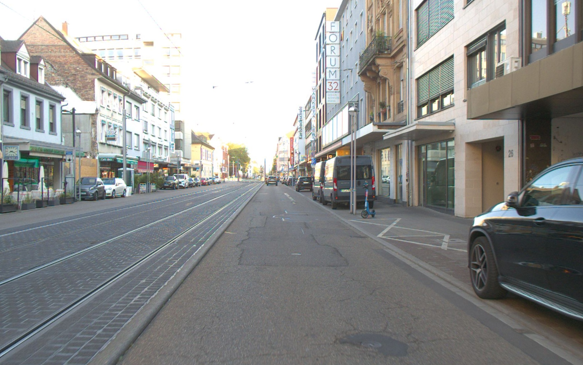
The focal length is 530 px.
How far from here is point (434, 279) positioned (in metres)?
8.31

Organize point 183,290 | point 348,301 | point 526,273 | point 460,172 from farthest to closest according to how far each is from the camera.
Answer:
point 460,172 > point 183,290 > point 348,301 > point 526,273

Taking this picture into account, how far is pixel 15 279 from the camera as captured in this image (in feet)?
24.5

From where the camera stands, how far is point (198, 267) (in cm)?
896

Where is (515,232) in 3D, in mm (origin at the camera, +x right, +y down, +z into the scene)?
(2507, 531, 5980)

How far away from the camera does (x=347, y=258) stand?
10372 millimetres

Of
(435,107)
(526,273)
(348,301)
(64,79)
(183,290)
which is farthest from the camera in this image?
(64,79)

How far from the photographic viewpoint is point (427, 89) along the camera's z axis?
2407cm

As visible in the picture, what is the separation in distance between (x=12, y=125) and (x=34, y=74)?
24.5ft

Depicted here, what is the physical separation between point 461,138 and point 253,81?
10.9 m

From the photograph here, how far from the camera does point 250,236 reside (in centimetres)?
1379

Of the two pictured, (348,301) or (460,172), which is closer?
(348,301)

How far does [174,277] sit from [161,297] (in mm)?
1171

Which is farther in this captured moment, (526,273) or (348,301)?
(348,301)

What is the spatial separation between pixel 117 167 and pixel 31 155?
2397 cm

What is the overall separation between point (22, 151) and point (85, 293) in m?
29.1

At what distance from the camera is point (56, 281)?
7.36 metres

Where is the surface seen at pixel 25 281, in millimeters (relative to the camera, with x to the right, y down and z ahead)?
(-3747, 1322, 7504)

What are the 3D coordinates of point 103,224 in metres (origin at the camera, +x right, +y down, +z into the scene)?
(-5.81, 1.25, 16.48)

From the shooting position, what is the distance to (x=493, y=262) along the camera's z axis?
6669 millimetres

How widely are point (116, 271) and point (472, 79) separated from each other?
15053 millimetres

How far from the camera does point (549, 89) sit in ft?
34.5

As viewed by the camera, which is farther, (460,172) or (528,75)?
(460,172)
